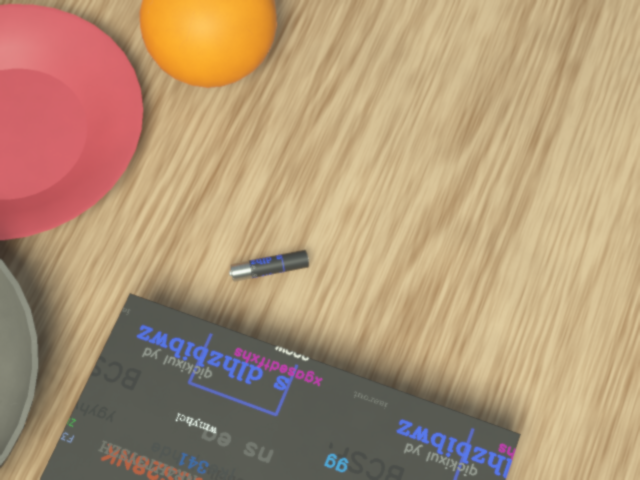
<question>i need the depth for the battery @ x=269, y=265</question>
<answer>Around 0.817 meters</answer>
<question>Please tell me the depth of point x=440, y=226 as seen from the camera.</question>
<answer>Around 0.840 meters</answer>
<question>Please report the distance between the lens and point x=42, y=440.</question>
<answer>Around 0.782 meters</answer>
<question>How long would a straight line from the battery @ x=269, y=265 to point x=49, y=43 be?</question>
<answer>Around 0.200 meters</answer>
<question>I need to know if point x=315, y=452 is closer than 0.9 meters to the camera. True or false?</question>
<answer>True</answer>
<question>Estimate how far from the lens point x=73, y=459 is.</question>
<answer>Around 0.730 meters</answer>
